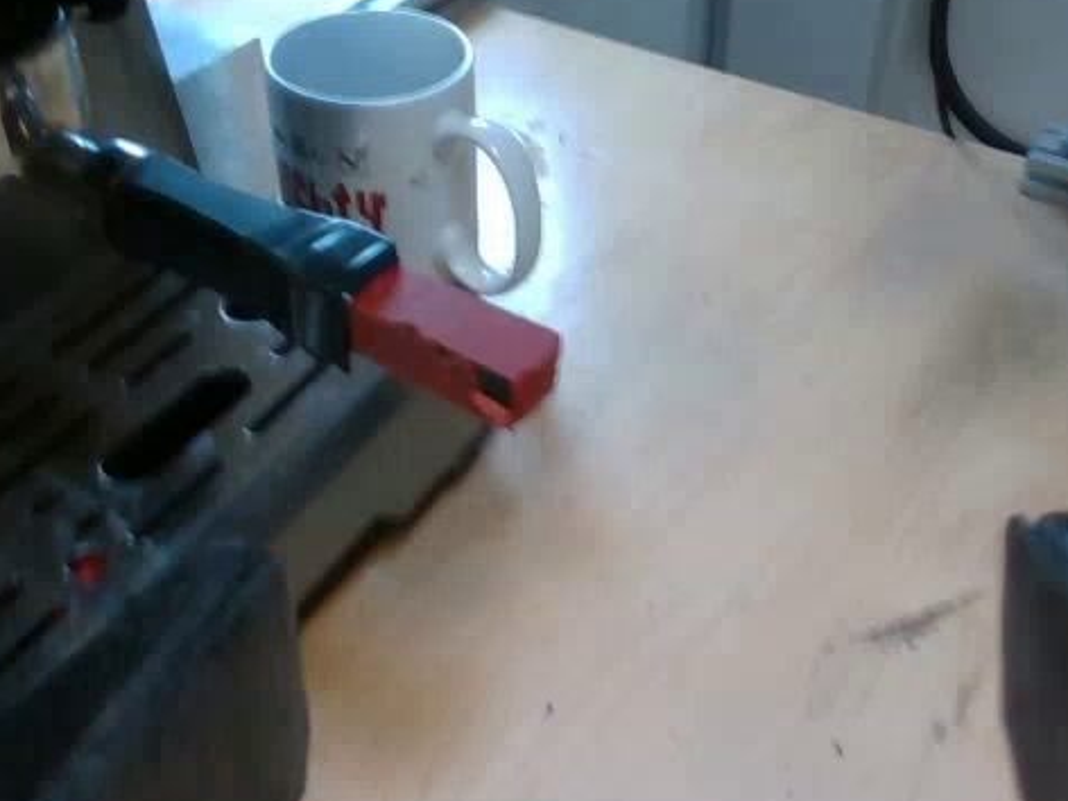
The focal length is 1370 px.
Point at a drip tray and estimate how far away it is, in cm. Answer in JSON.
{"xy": [145, 421], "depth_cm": 42.1}
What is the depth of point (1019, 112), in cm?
136.4
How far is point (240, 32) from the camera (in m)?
0.574
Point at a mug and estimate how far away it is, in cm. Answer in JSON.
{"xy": [381, 132], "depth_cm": 50.7}
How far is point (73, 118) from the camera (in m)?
0.358
